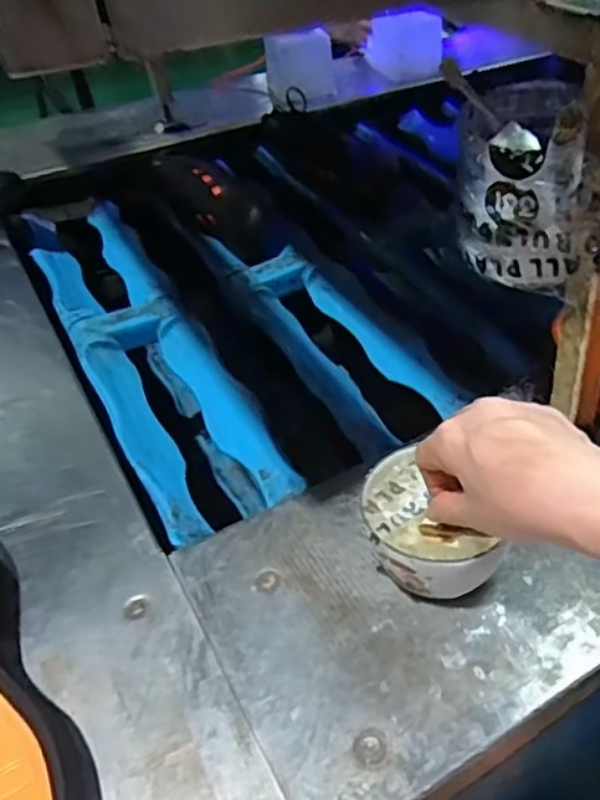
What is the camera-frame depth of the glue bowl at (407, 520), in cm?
47.8
